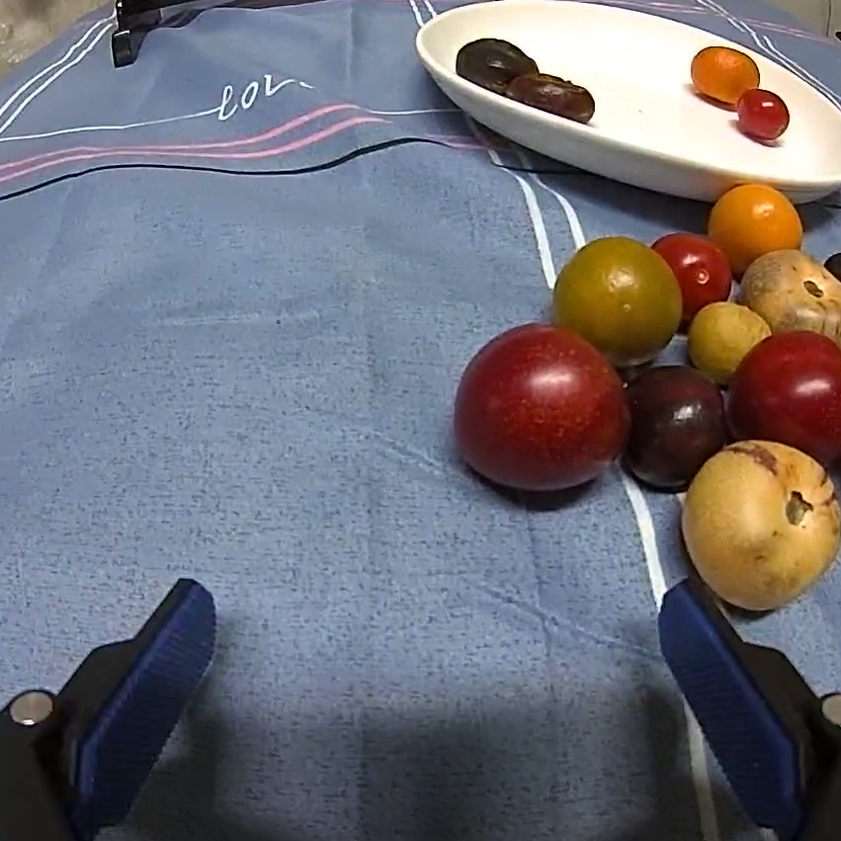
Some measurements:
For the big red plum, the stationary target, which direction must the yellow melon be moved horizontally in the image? Left
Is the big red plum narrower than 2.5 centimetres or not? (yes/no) No
